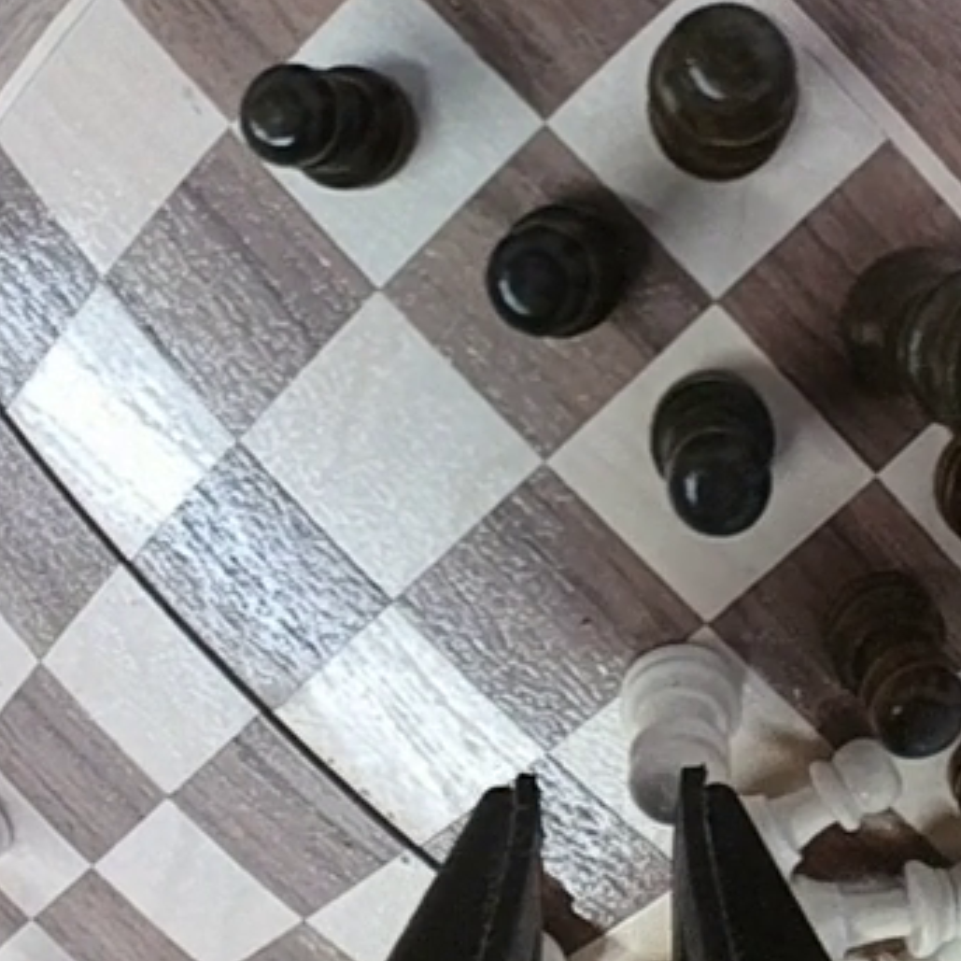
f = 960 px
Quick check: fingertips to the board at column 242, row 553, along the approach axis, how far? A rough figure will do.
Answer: 39 mm
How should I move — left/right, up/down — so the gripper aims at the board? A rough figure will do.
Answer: left: 52 mm and up: 5 mm
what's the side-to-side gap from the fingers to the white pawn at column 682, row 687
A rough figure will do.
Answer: right: 10 mm
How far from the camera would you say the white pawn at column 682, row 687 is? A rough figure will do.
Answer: 120 mm
